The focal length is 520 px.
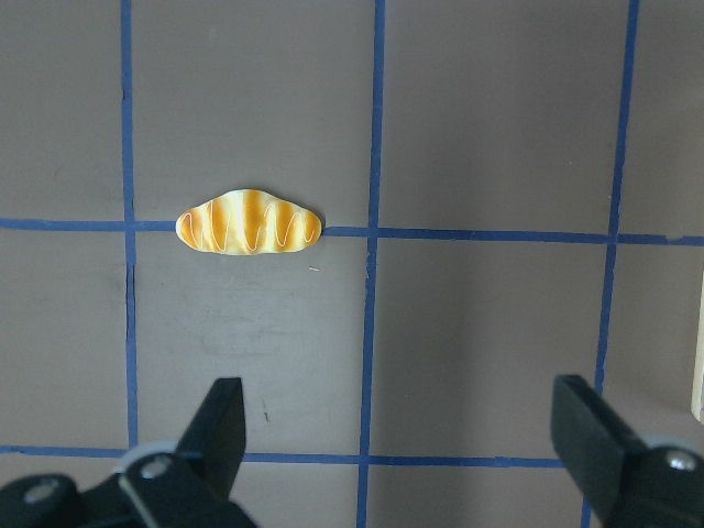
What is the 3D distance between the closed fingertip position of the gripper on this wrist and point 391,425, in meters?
0.38

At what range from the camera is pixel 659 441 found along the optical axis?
52.2 centimetres

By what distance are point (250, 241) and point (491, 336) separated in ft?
0.82

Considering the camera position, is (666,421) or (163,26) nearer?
(163,26)

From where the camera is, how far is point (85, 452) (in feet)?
1.71

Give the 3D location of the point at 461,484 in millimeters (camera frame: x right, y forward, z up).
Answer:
(103, 527, -228)

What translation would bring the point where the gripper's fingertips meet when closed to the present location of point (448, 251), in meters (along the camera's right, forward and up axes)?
(0.073, 0.338, 0.049)

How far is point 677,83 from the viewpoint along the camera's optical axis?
479 mm

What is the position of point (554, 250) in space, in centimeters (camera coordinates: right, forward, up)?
(18.7, 49.8, 1.2)

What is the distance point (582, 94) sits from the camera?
480mm

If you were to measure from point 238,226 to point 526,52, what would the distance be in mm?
308

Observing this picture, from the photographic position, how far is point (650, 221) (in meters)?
0.49

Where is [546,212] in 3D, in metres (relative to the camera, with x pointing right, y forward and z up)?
(0.177, 0.493, 0.047)

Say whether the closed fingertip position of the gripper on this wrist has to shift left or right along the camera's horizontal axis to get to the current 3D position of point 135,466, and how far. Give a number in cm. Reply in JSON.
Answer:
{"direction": "left", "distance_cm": 5.4}

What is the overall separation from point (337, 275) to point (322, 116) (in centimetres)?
15.1

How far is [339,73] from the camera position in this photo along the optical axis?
0.48m

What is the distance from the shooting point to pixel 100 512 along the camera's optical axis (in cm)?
9.5

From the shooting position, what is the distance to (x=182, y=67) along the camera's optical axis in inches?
18.69

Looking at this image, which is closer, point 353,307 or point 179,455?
point 179,455

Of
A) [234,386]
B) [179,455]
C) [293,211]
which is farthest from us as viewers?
[293,211]

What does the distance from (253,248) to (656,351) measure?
40.7 centimetres

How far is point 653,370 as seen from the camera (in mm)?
514

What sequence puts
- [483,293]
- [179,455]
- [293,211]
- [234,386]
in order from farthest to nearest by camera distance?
[483,293]
[293,211]
[234,386]
[179,455]

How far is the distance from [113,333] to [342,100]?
0.32 metres

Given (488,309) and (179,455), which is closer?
(179,455)

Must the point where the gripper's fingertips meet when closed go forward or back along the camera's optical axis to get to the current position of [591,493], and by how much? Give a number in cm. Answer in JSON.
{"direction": "back", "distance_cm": 4.0}

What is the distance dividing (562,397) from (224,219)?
371 mm
